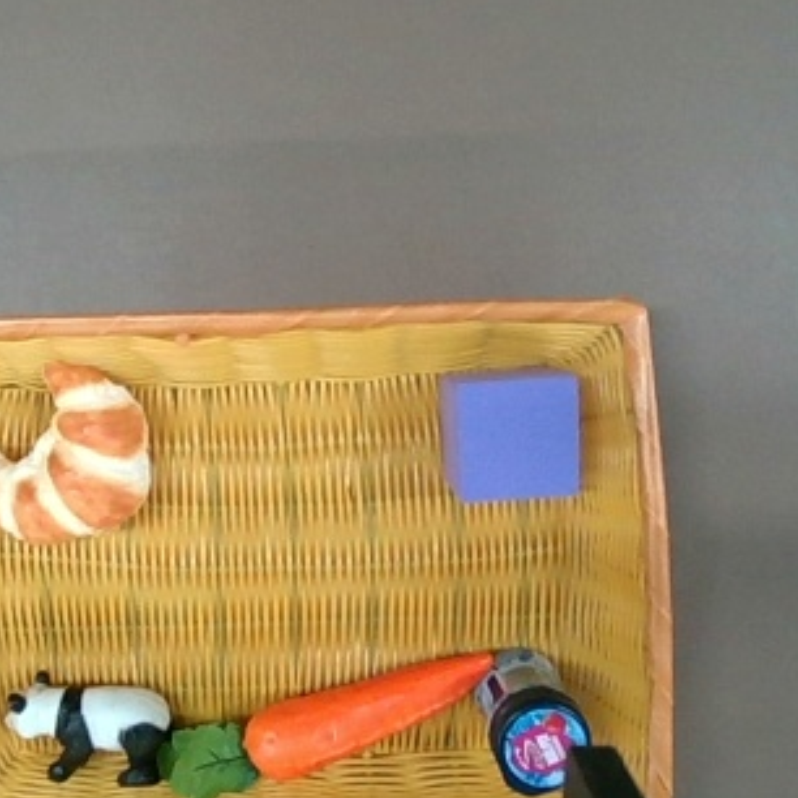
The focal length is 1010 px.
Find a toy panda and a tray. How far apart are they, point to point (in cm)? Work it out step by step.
Toy panda: at (92, 718), depth: about 54.5 cm
Tray: at (301, 554), depth: about 56.9 cm
Offset across the image: about 14.1 cm
Depth offset = 56.9 - 54.5 = 2.4 cm
Distance = sqrt(offset across the image^2 + depth offset^2) = sqrt(14.1^2 + 2.4^2) = 14.3 cm
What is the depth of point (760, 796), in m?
0.587
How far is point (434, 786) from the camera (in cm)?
55.7
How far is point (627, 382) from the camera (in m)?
0.507
